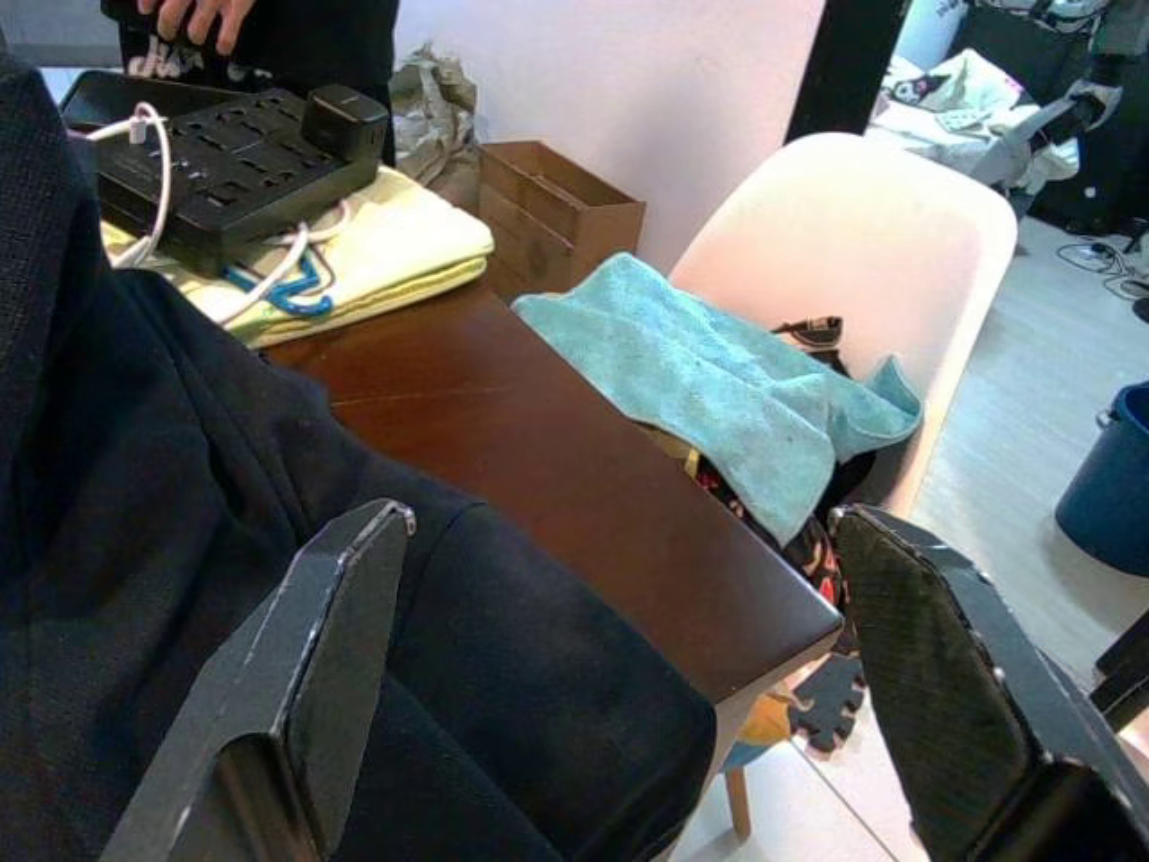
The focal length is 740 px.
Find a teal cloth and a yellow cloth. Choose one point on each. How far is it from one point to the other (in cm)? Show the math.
Teal cloth: pixel (688, 369), depth: about 52.1 cm
Yellow cloth: pixel (408, 246), depth: about 47.3 cm
Gap in the image plane: about 20.0 cm
Depth gap = 52.1 - 47.3 = 4.8 cm
Straight-line distance = sqrt(gap in the image plane^2 + depth gap^2) = sqrt(20.0^2 + 4.8^2) = 20.6 cm
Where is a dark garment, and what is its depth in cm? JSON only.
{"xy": [173, 466], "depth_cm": 20.5}
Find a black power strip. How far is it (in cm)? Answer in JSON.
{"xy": [254, 175], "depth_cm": 43.3}
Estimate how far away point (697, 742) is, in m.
0.249
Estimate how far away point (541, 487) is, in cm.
34.2
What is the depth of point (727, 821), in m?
0.913
